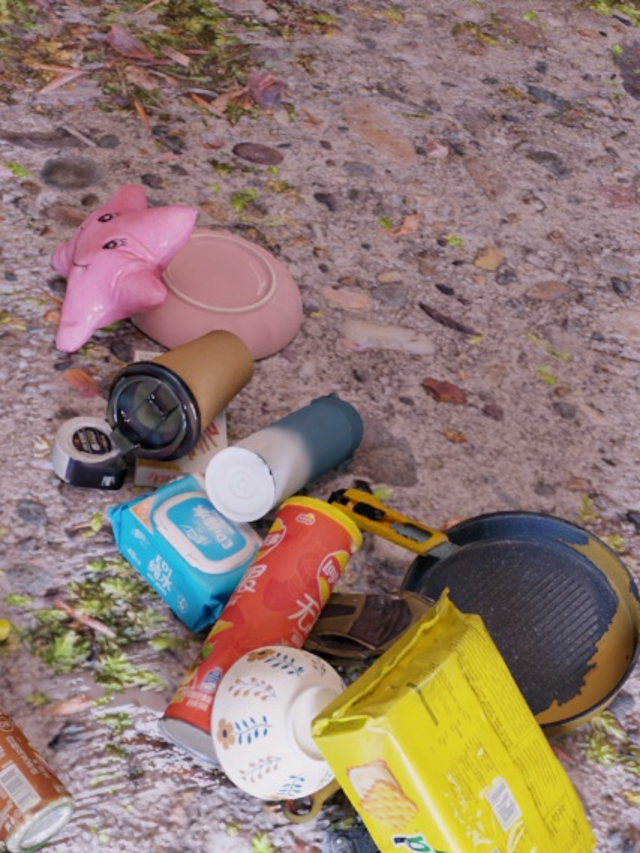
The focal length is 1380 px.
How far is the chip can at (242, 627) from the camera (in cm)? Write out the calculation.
Opposite edges: (334, 504), (191, 755)
Actual size across the line of sight ~ 22.4 cm
Size in pixels = sqrt((334 - 191)**2 + (755 - 504)**2) = 289 px
Depth = focal length * actual size / size in pixels = 1380 * 22.4 / 289 = 107.0 cm
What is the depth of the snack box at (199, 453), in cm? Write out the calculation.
Opposite edges: (133, 486), (227, 422)
Actual size across the line of sight ~ 10.6 cm
Size in pixels = sqrt((227 - 133)**2 + (486 - 422)**2) = 114 px
Depth = focal length * actual size / size in pixels = 1380 * 10.6 / 114 = 128.3 cm
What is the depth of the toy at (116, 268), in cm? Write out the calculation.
Opposite edges: (139, 184), (71, 352)
Actual size across the line of sight ~ 17.5 cm
Size in pixels = sqrt((139 - 71)**2 + (352 - 184)**2) = 181 px
Depth = focal length * actual size / size in pixels = 1380 * 17.5 / 181 = 133.4 cm
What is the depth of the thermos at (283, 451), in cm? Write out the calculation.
Opposite edges: (209, 500), (361, 418)
Actual size across the line of sight ~ 15.1 cm
Size in pixels = sqrt((361 - 209)**2 + (500 - 418)**2) = 173 px
Depth = focal length * actual size / size in pixels = 1380 * 15.1 / 173 = 120.5 cm
